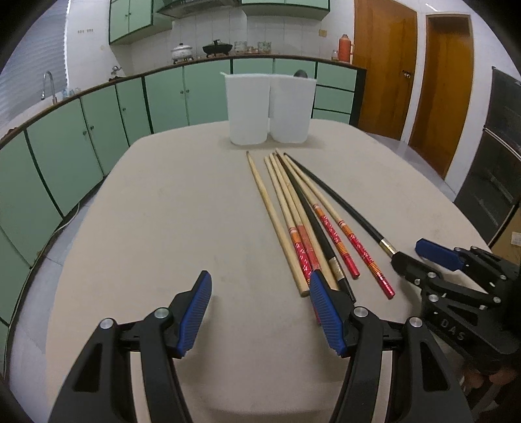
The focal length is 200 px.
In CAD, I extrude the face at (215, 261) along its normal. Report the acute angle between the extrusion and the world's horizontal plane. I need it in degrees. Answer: 90°
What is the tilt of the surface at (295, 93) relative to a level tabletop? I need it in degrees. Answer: 83°
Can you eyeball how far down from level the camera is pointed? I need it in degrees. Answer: 41°
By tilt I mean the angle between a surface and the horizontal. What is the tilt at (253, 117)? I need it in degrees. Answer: 86°
